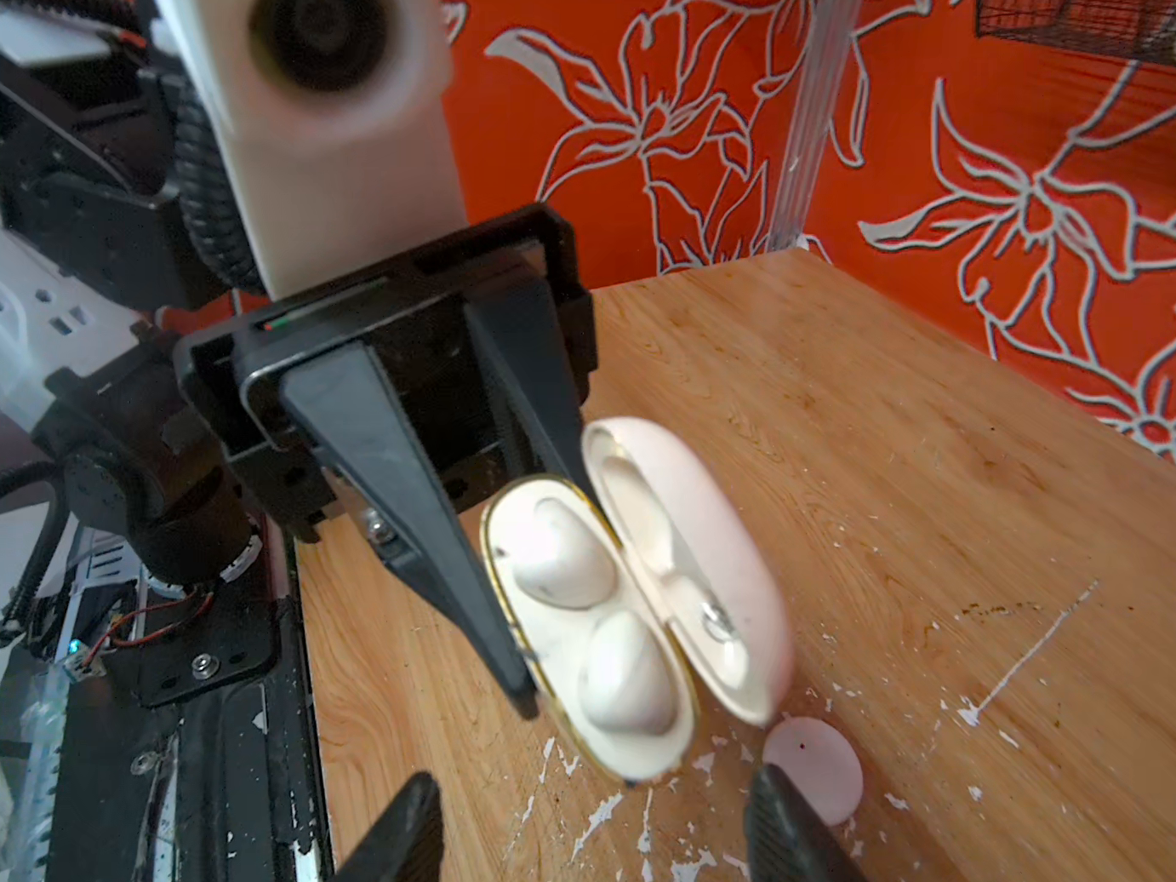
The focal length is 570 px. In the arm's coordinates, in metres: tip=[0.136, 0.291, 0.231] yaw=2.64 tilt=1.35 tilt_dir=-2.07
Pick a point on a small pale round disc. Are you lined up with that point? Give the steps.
Small pale round disc: pixel (813, 763)
Going straight down, the gripper lands at: (589, 796)
Gap right in the image ≈ 0.116 m
Gap up in the image ≈ 0.096 m
Image right, in the arm's axes = (cos(yaw), sin(yaw)) = (cos(2.64), sin(2.64)) = (-0.877, 0.481)
Image up, in the arm's axes = (-sin(yaw), cos(yaw)) = (-0.481, -0.877)
Move = gap right × image right + gap up × image up = 0.116 × (-0.877, 0.481) + 0.096 × (-0.481, -0.877) = (-0.148, -0.028) m
New position = tip + move = (0.136, 0.291) + (-0.148, -0.028) = (-0.012, 0.263) m
Length of the move = √((-0.148)² + (-0.028)²) = 0.151 m
Lined up (within 0.02 m)? 0.151 ≥ 0.02, so no
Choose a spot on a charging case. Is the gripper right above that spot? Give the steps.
Charging case: pixel (595, 615)
Going straight down, the gripper lands at: (589, 796)
Gap right in the image ≈ 0.001 m
Gap up in the image ≈ 0.020 m
Image right, in the arm's axes = (cos(yaw), sin(yaw)) = (cos(2.64), sin(2.64)) = (-0.877, 0.481)
Image up, in the arm's axes = (-sin(yaw), cos(yaw)) = (-0.481, -0.877)
Move = gap right × image right + gap up × image up = 0.001 × (-0.877, 0.481) + 0.020 × (-0.481, -0.877) = (-0.010, -0.017) m
New position = tip + move = (0.136, 0.291) + (-0.010, -0.017) = (0.126, 0.274) m
Length of the move = √((-0.010)² + (-0.017)²) = 0.01972 m
Lined up (within 0.02 m)? 0.01972 < 0.02, so yes
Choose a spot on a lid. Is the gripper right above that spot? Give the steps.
Lid: pixel (709, 577)
Going straight down, the gripper lands at: (589, 796)
Gap right in the image ≈ 0.019 m
Gap up in the image ≈ 0.019 m
Image right, in the arm's axes = (cos(yaw), sin(yaw)) = (cos(2.64), sin(2.64)) = (-0.877, 0.481)
Image up, in the arm's axes = (-sin(yaw), cos(yaw)) = (-0.481, -0.877)
Move = gap right × image right + gap up × image up = 0.019 × (-0.877, 0.481) + 0.019 × (-0.481, -0.877) = (-0.026, -0.008) m
New position = tip + move = (0.136, 0.291) + (-0.026, -0.008) = (0.110, 0.283) m
Length of the move = √((-0.026)² + (-0.008)²) = 0.027 m
Lined up (within 0.02 m)? 0.027 ≥ 0.02, so no
